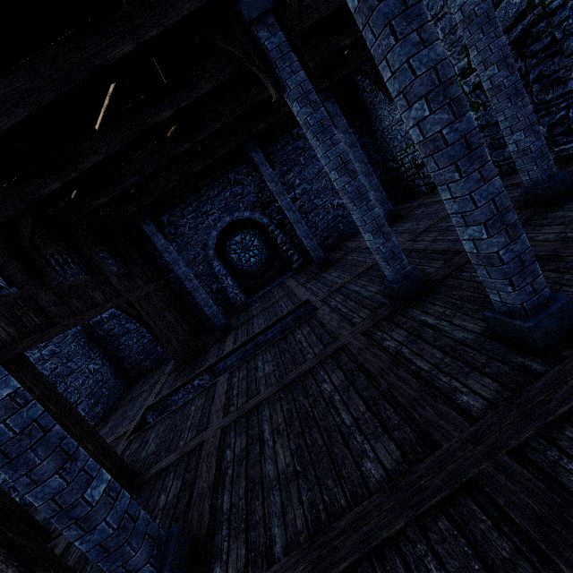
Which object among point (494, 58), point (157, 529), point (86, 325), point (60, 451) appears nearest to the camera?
point (60, 451)

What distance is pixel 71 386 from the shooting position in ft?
34.5

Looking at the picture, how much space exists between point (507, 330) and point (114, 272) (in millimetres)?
9934

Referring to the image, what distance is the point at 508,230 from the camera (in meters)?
2.65

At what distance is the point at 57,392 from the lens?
16.2 ft

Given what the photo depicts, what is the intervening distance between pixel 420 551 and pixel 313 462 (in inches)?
55.6

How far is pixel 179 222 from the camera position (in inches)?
509

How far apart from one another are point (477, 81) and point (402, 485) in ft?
33.1

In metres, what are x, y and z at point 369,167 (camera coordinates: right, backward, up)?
(3.16, -10.95, 4.53)

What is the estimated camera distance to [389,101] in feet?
35.3

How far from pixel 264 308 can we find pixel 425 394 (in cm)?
825

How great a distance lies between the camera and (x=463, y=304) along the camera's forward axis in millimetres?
4242

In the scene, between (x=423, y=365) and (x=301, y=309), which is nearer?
(x=423, y=365)

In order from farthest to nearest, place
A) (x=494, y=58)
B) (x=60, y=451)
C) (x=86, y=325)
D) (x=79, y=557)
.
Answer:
(x=86, y=325) > (x=494, y=58) > (x=79, y=557) > (x=60, y=451)

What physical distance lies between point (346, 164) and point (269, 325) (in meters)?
5.49

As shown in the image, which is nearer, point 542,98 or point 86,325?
point 542,98

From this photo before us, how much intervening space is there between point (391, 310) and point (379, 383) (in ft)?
5.96

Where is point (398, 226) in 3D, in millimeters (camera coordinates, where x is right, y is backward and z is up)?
(4011, -10227, 2125)

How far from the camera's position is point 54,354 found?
10703mm

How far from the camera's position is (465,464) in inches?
92.7

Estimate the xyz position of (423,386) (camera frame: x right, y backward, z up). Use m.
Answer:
(1.58, -3.32, -1.16)

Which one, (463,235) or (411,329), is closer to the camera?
(463,235)

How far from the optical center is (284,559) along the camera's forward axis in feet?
8.30
